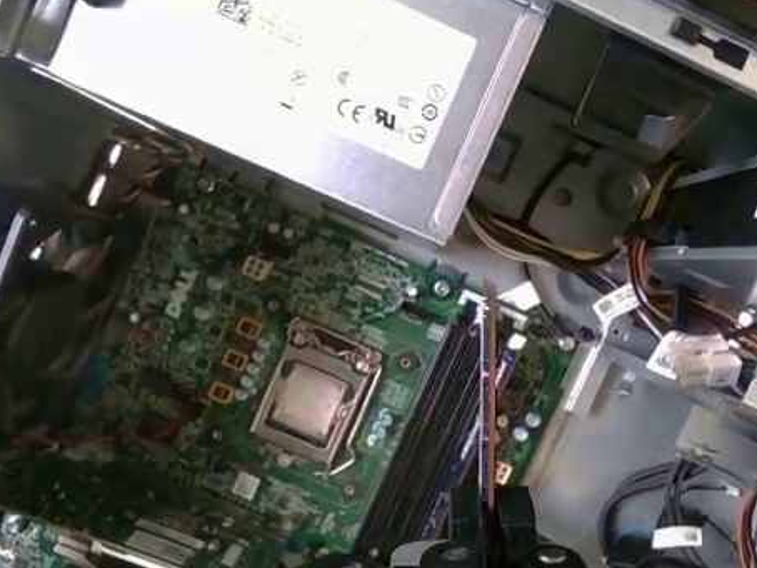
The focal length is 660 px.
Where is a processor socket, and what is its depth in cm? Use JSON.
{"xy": [314, 402], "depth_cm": 34.3}
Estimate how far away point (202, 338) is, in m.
0.343
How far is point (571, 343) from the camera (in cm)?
35.2
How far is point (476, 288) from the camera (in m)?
0.356
